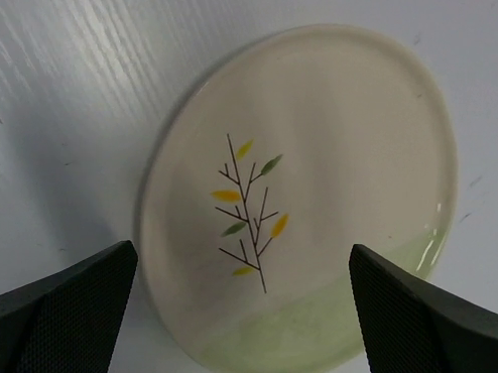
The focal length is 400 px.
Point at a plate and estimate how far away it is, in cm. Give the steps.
Pixel: (312, 149)
Edges: (174, 338), (419, 63)
Size in pixels = √((419 - 174)² + (338 - 63)²) = 368 px
Physical size ≈ 21.0 cm
Depth = focal length × physical size / size in pixels = 400 × 21.0 / 368 = 22.8 cm
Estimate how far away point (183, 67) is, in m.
0.175
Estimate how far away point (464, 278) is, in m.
0.310
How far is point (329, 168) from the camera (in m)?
0.224
